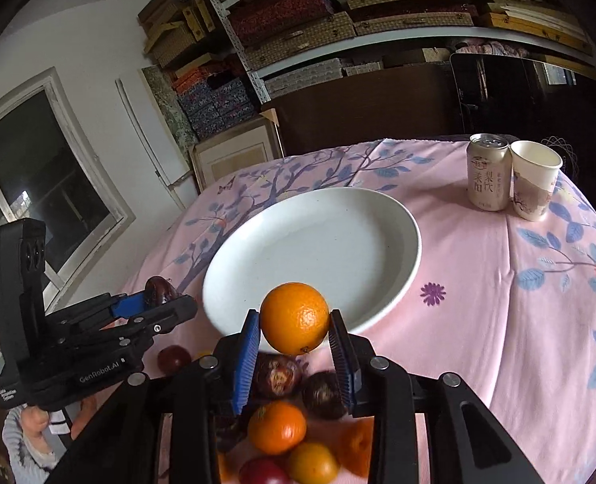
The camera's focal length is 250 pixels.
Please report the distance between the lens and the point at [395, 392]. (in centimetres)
5.9
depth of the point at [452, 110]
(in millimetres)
764
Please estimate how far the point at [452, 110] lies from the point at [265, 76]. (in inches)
35.3
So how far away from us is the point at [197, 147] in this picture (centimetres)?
136.6
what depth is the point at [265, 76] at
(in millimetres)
1040
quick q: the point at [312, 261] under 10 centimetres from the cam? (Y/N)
N
